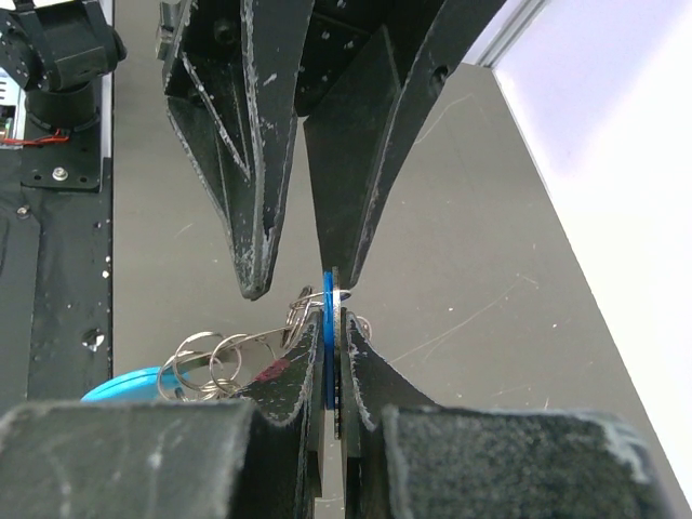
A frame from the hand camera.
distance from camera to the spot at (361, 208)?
~14.4 cm.
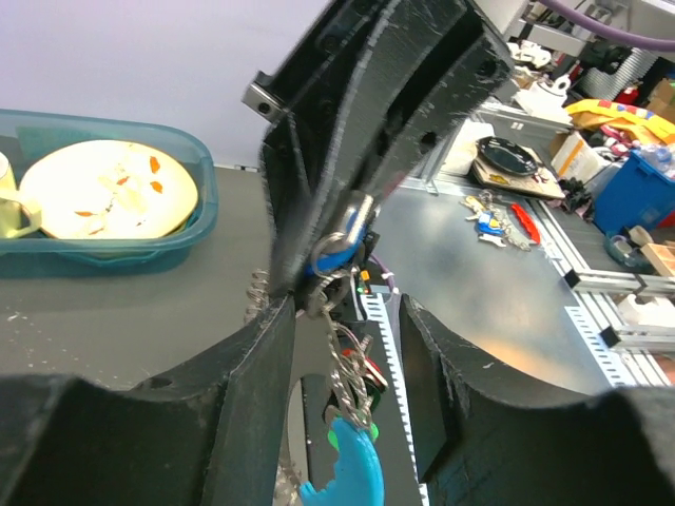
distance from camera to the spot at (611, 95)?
~370.1 cm.
